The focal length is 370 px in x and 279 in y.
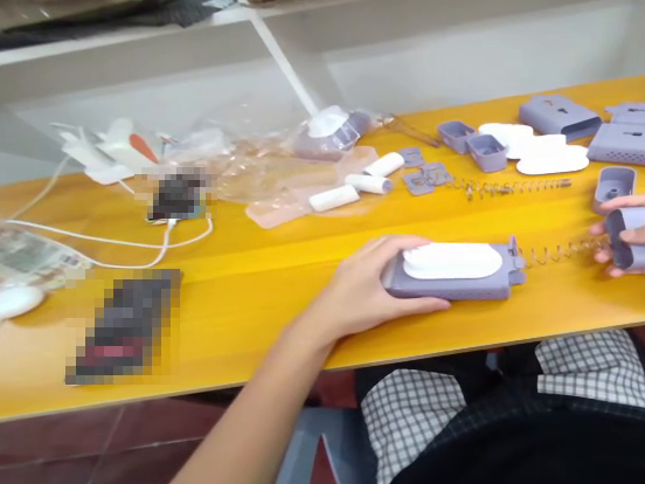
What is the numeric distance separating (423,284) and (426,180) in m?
0.243

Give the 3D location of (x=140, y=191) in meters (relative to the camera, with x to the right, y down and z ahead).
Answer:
(-0.266, -0.102, 0.751)

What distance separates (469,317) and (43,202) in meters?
0.799

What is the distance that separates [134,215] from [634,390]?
77.5 cm

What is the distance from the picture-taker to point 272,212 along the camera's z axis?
55.4cm

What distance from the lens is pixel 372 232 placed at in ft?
1.605

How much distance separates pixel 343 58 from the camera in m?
0.859

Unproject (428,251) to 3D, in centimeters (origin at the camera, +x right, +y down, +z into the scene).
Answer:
(9.6, 1.1, 34.6)

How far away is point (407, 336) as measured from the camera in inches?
13.82

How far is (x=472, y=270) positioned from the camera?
1.067 feet

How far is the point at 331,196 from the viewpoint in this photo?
54.1cm

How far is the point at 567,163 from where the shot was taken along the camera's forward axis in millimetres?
432

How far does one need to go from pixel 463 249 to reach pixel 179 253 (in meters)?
0.398

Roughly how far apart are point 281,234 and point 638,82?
2.150ft

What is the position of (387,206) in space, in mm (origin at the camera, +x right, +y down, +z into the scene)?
(84, -63, 507)

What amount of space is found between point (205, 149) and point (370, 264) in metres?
0.529

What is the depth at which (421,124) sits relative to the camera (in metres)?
0.645

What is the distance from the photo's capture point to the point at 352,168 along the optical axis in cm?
57.0
